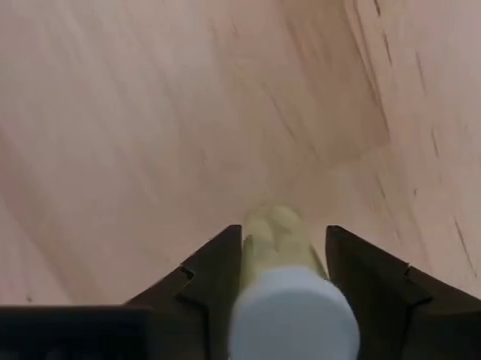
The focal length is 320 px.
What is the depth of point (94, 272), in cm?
12.7
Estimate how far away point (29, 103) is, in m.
0.11
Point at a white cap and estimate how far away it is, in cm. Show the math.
Pixel: (294, 324)
Opposite edges: (232, 313), (352, 313)
Size in the image = 352 - 232 = 120 px
Actual size ~ 2.3 cm
Depth = focal length * actual size / size in the image = 320 * 2.3 / 120 = 6.1 cm
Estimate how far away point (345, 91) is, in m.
0.11
